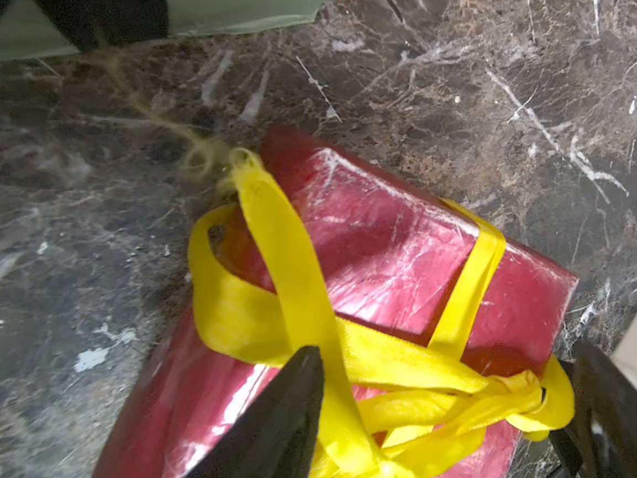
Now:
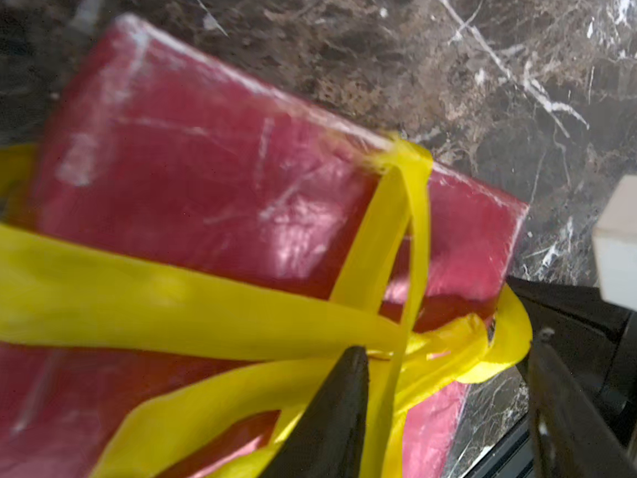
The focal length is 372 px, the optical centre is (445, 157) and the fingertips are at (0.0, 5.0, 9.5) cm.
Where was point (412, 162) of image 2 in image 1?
[492, 245]
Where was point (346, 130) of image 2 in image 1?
[448, 220]
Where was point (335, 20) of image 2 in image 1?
[420, 107]
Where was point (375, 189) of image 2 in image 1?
[465, 265]
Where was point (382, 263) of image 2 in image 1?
[466, 320]
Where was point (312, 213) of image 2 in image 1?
[422, 282]
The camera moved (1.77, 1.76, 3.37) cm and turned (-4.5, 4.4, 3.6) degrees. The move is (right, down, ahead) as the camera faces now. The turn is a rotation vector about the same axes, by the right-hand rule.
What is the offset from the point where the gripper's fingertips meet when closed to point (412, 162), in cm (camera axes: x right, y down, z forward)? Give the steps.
In image 1: (492, 245)
Lens distortion: small
Without the rotation = (492, 245) rotated by (4.5, -4.4, -3.6) degrees = (467, 212)
Disparity in x = 467 − 412 = 55 px
Pixels from centre = 467 − 445 = 22 px
Depth = (focal length × move right − pixels from centre × move ahead) ÷ disparity = (372 × 1.77 − 22 × 3.37) ÷ 55 = (658.44 − 74.14) ÷ 55 = 584.3 ÷ 55 = 10.6 cm
Right of the camera = (x − centre x) × depth ÷ focal length = (412 − 445) × 10.6 ÷ 372 = -0.9 cm
Down from the camera = (y − centre y) × depth ÷ focal length = (162 − 157) × 10.6 ÷ 372 = 0.1 cm
Offset = (right, down, depth) − fingertips = (-0.9, 0.1, 10.6) − (0.0, 5.0, 9.5) = (-0.9, -4.9, 1.1) cm
Between the fingers? no
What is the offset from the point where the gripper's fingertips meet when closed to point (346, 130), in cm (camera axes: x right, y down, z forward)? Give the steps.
In image 1: (448, 220)
Lens distortion: small
Without the rotation = (448, 220) rotated by (4.5, -4.4, -3.6) degrees = (423, 191)
Disparity in x = 423 − 346 = 77 px
Pixels from centre = 423 − 445 = -22 px
Depth = (focal length × move right − pixels from centre × move ahead) ÷ disparity = (372 × 1.77 − (-22) × 3.37) ÷ 77 = (658.44 − (-74.14)) ÷ 77 = 732.58 ÷ 77 = 9.5 cm
Right of the camera = (x − centre x) × depth ÷ focal length = (346 − 445) × 9.5 ÷ 372 = -2.5 cm
Down from the camera = (y − centre y) × depth ÷ focal length = (130 − 157) × 9.5 ÷ 372 = -0.7 cm
Offset = (right, down, depth) − fingertips = (-2.5, -0.7, 9.5) − (0.0, 5.0, 9.5) = (-2.5, -5.7, 0.0) cm
Between the fingers? no
